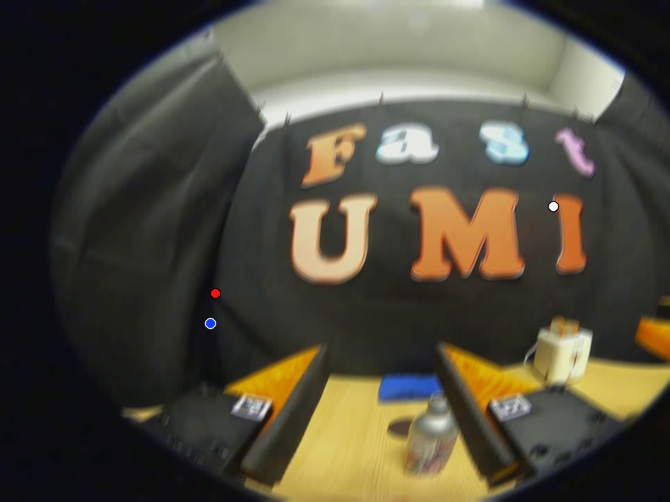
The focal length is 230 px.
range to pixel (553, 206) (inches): 18.5
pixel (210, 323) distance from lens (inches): 27.2
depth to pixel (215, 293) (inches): 29.7
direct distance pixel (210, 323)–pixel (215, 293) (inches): 5.1
